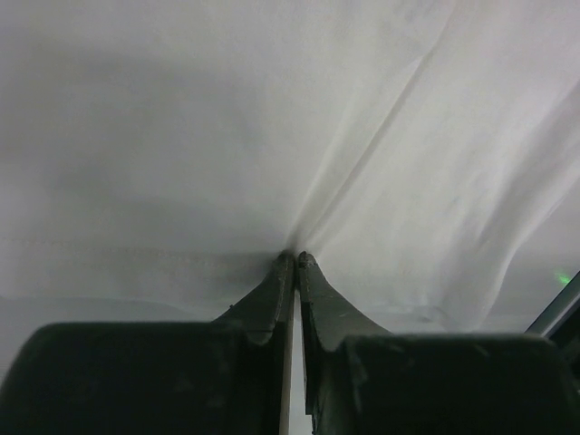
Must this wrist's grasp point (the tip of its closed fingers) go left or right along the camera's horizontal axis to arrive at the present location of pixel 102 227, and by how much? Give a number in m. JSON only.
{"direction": "left", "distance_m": 0.070}

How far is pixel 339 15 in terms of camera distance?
0.339ft

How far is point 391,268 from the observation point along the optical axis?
0.173m

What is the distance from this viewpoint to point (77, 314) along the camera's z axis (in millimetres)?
147

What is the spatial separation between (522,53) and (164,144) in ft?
0.417

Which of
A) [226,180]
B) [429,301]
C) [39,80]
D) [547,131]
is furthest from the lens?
[429,301]

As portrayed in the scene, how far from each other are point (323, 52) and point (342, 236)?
2.96 inches

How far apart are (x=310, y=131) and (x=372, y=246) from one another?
0.216 ft

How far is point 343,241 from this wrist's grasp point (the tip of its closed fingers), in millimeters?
23

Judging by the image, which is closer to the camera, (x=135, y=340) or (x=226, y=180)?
(x=135, y=340)

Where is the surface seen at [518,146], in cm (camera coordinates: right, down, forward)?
(9.4, -3.0, 14.7)

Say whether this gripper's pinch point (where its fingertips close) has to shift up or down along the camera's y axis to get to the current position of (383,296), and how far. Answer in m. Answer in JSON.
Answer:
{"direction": "down", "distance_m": 0.022}

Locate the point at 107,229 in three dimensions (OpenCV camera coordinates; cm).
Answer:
(-6.8, 0.4, 12.7)

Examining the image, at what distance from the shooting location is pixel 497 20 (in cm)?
11.4

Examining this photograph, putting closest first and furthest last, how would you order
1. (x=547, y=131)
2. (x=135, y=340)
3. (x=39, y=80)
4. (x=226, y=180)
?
(x=135, y=340)
(x=39, y=80)
(x=226, y=180)
(x=547, y=131)

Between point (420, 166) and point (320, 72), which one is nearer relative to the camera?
point (320, 72)

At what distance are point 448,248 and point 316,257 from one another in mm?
68

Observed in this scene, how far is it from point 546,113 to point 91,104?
6.53 inches

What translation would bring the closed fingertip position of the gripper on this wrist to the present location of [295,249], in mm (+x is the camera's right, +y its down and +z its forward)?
(0, -6, 3)

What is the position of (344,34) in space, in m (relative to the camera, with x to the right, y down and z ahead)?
(0.015, -0.056, 0.107)

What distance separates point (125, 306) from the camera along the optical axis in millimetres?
150

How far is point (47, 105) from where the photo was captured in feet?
0.328

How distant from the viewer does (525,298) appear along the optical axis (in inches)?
8.68

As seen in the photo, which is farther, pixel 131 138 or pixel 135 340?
pixel 131 138

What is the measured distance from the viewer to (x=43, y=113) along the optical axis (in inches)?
3.98

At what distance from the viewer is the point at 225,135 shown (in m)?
0.117

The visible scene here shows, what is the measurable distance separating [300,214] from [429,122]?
0.195ft
